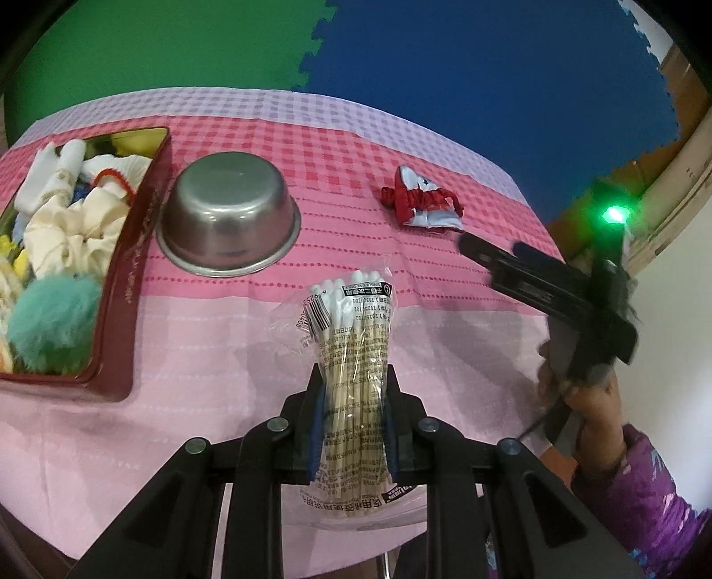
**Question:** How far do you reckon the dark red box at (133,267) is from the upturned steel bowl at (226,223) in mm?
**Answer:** 74

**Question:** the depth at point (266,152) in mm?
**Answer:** 275

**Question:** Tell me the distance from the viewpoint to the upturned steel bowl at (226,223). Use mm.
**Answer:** 167

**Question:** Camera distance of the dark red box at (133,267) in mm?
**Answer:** 139

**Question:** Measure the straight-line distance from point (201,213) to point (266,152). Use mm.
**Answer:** 164

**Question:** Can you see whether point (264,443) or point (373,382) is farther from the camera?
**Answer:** point (373,382)

